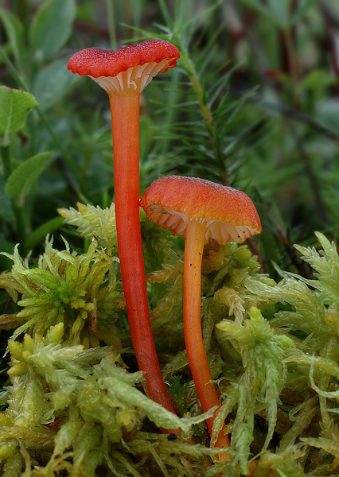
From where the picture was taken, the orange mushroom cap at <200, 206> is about eleven centimetres away.
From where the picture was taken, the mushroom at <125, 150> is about twelve centimetres away.
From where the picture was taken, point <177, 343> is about thirteen centimetres away.
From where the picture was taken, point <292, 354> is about twelve centimetres away.
